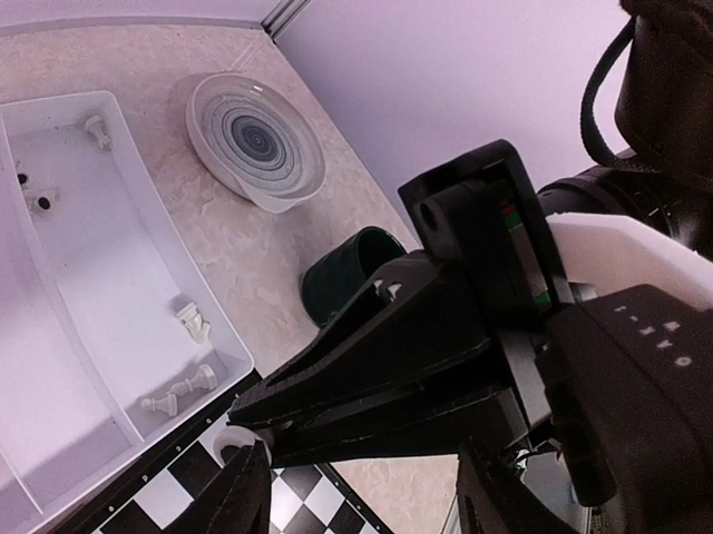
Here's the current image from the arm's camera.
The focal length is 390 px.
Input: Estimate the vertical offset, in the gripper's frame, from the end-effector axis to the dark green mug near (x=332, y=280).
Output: down 8.2 cm
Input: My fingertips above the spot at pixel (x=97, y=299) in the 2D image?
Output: no
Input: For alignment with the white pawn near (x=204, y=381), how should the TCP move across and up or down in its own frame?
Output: left 11.1 cm / down 10.2 cm
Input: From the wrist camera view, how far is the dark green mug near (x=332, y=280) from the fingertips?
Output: about 27.1 cm
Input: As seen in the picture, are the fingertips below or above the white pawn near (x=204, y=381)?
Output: below
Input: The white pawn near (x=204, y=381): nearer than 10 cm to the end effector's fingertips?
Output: no
